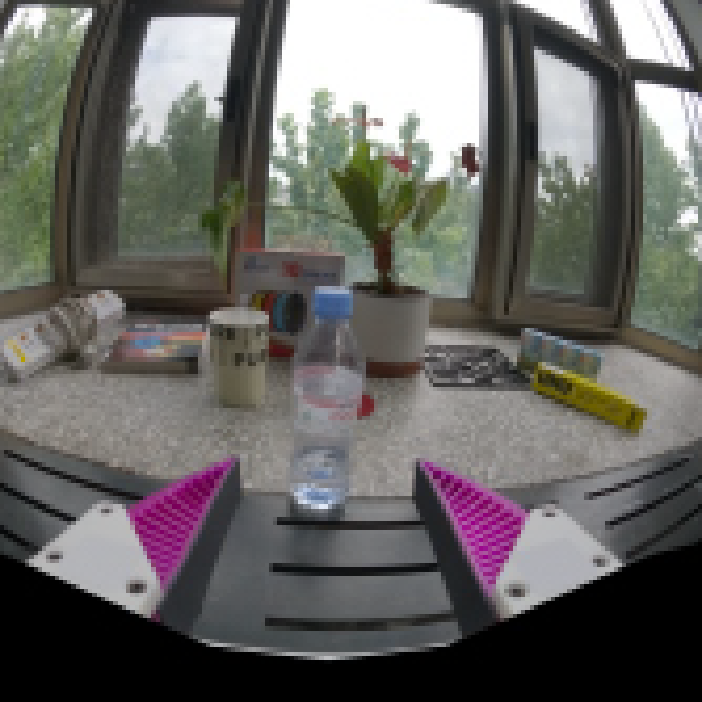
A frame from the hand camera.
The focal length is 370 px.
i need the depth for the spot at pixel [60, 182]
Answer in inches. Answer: approximately 29.3 inches
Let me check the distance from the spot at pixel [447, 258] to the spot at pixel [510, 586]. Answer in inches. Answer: approximately 42.3 inches
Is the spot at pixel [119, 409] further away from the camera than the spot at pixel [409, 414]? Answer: no
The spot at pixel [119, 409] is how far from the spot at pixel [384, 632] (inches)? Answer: approximately 17.9 inches
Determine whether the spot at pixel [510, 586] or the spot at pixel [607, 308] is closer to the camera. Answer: the spot at pixel [510, 586]
